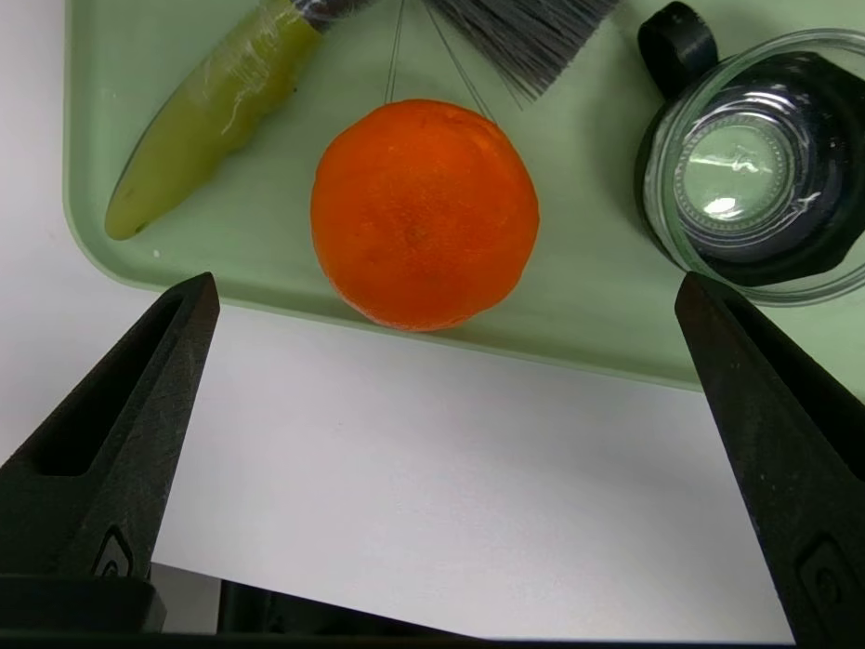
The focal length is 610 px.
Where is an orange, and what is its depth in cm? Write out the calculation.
Position in the image: (423, 205)
Opposite edges: (322, 269), (521, 160)
Size in pixels = sqrt((521 - 322)^2 + (269 - 160)^2) = 227 px
Real size: about 6.7 cm
Depth = focal length * real size / size in pixels = 610 * 6.7 / 227 = 18.0 cm
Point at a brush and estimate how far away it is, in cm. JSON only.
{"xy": [526, 19], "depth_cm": 18.6}
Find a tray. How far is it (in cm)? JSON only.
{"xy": [584, 317], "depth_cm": 23.7}
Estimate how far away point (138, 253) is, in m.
0.26
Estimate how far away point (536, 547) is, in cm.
26.4
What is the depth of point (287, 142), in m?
0.24
